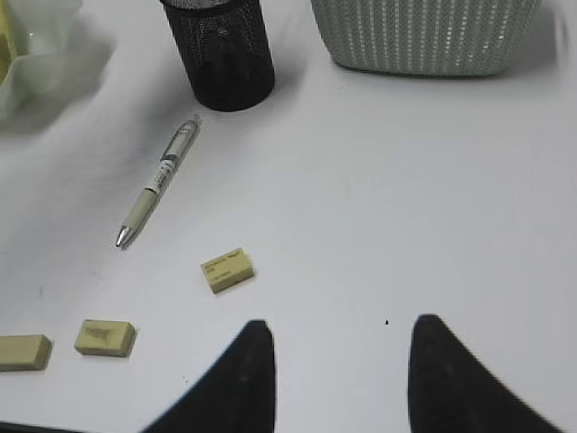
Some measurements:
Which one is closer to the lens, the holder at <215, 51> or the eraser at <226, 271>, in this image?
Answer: The eraser.
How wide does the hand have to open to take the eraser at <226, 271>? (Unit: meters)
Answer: Around 0.023 meters.
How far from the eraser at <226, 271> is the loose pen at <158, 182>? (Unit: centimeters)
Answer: Around 10.9 centimeters.
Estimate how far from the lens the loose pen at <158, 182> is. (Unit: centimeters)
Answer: Around 43.9 centimeters.
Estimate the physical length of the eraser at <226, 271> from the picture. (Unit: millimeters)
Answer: Around 33 millimeters.
